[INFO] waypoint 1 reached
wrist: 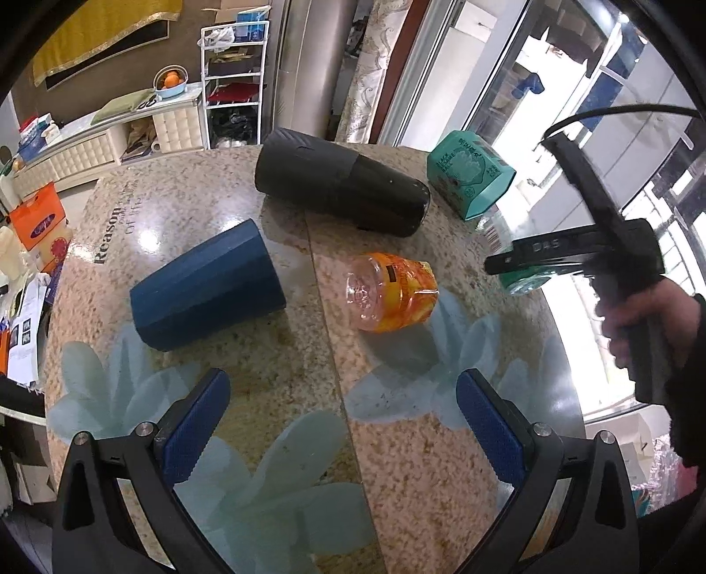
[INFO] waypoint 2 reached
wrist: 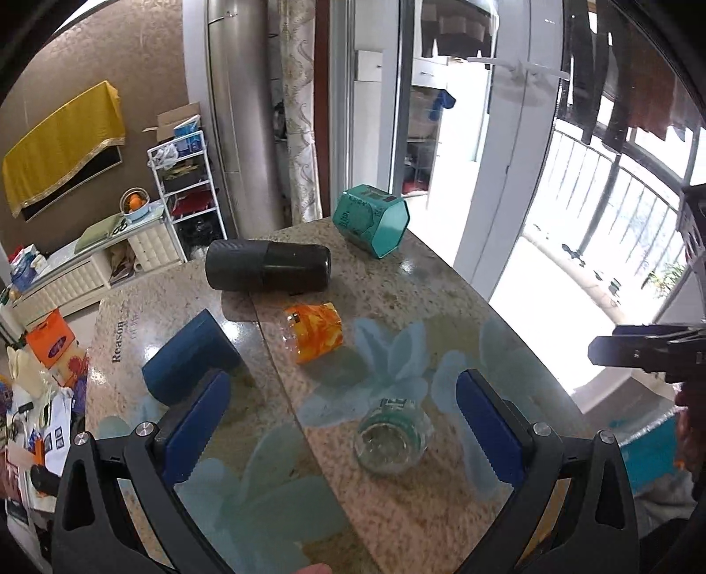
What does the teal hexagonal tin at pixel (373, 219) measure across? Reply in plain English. About 12.7 cm.
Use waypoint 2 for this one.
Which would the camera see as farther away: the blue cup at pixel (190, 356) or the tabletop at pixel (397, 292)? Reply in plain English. The tabletop is more distant.
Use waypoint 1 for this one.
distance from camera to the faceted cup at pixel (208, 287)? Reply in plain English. Around 16.2 cm.
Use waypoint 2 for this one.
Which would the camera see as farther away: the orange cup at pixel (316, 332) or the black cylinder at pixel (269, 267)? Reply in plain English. Probably the black cylinder.
